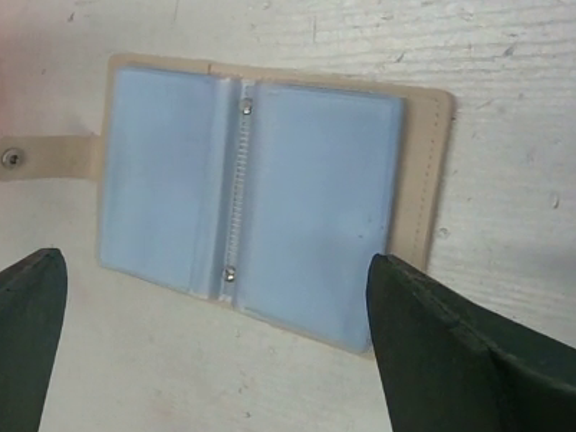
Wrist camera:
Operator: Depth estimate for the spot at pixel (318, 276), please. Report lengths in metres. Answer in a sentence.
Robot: The depth of the spot at pixel (318, 276) is 0.244 metres.
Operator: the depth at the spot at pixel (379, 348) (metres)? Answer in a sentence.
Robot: Seen from the camera, the spot at pixel (379, 348) lies at a depth of 0.141 metres.
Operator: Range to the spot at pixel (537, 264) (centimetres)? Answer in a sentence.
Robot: The range from the camera to the spot at pixel (537, 264) is 21.7 centimetres.
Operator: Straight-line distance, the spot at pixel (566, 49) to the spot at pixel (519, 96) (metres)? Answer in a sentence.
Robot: The distance from the spot at pixel (566, 49) to the spot at pixel (519, 96) is 0.020 metres.
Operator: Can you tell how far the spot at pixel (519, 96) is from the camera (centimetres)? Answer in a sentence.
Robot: Seen from the camera, the spot at pixel (519, 96) lies at a depth of 21.2 centimetres.
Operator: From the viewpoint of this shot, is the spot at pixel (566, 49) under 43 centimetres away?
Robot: yes
